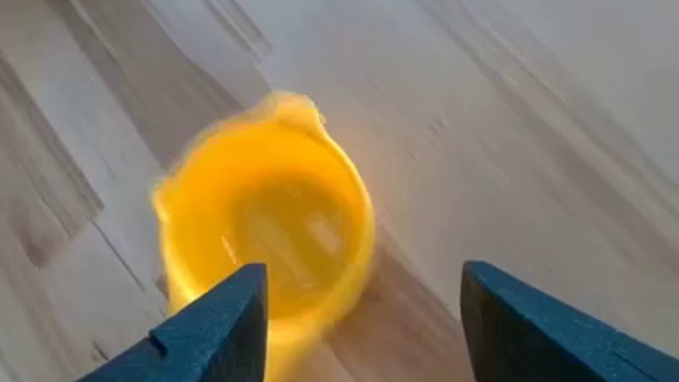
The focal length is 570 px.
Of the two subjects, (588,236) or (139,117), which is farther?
(139,117)

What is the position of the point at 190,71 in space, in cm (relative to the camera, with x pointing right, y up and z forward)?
(-6.3, 5.1, 24.0)

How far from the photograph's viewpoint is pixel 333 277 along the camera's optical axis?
0.704 feet

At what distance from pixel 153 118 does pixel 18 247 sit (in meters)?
0.086

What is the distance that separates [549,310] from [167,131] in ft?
0.627

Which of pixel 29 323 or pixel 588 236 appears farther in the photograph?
pixel 29 323

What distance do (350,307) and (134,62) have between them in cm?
14.1

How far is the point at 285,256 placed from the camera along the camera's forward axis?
219mm

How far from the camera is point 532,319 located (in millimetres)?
81

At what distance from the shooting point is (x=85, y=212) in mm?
244

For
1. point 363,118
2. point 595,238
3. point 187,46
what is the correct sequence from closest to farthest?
point 595,238 → point 363,118 → point 187,46

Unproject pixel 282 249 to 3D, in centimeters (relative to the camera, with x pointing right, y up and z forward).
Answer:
(-2.2, -2.2, 22.0)

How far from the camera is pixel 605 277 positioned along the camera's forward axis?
19.8 centimetres

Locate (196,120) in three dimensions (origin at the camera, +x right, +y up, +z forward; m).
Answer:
(-0.060, 0.030, 0.237)

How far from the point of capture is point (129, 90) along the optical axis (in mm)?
246

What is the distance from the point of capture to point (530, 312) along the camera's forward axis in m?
0.083

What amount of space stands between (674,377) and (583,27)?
17.1cm

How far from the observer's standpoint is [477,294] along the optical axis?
9.8 cm

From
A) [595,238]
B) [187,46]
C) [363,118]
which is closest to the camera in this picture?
[595,238]

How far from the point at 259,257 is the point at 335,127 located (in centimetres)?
5.9

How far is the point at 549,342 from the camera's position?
7.5 cm

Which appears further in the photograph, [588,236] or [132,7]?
[132,7]

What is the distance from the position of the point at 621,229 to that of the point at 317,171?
4.24 inches
